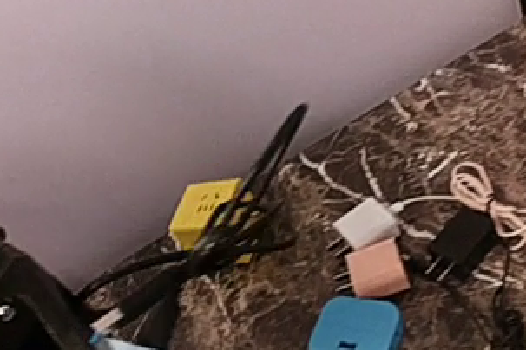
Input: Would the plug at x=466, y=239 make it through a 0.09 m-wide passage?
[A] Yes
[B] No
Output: A
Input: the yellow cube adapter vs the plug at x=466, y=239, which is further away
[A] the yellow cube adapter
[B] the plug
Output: A
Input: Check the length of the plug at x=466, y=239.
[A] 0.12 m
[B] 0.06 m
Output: B
